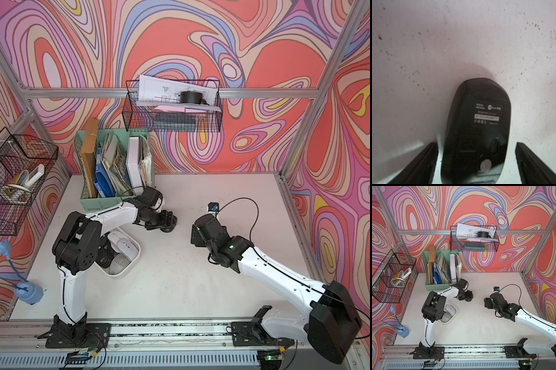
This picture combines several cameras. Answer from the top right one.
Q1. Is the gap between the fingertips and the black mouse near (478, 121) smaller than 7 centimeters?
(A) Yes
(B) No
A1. (A) Yes

